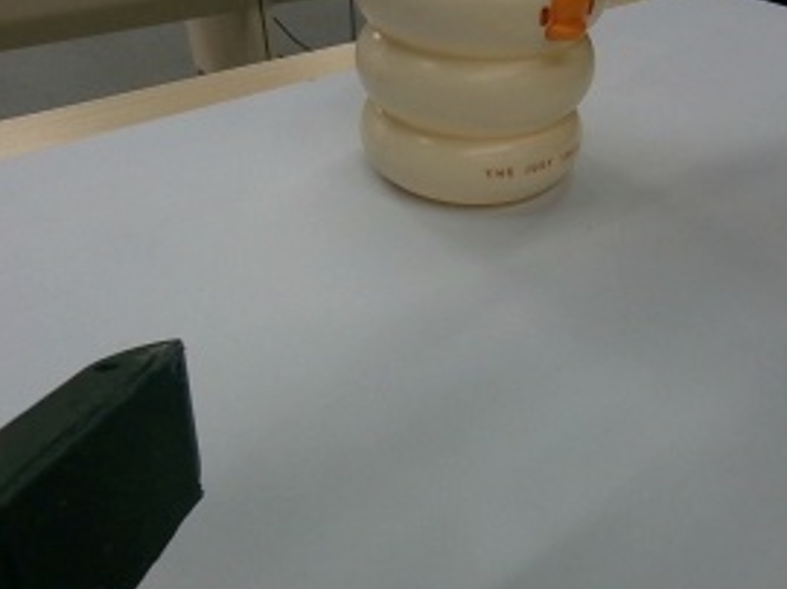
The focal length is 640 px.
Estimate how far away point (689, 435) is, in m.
0.196
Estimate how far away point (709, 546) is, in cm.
16.9
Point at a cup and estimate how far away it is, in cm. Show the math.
Pixel: (476, 97)
Edges: (365, 86), (590, 86)
Size in pixels = 590 - 365 = 225 px
Actual size ≈ 9.4 cm
Depth = focal length · actual size / size in pixels = 640 · 9.4 / 225 = 26.7 cm
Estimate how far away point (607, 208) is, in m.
0.290
